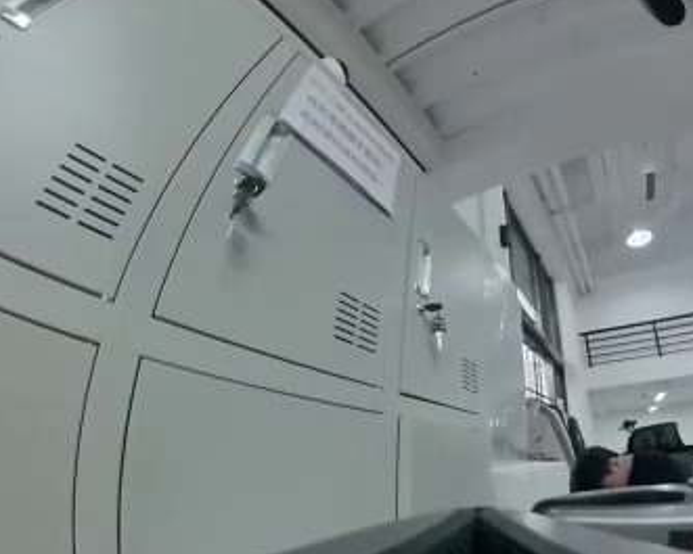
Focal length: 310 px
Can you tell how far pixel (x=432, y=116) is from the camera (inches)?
63 in or so.
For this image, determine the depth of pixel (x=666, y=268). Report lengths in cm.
Somewhere near 406 cm.
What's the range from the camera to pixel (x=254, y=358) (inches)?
Maybe 11 in.
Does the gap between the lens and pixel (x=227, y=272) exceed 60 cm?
Nope.
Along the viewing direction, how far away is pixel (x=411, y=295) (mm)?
I'd estimate 470 mm.
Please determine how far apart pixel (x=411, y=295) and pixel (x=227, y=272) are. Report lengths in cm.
Around 27 cm, point to point.
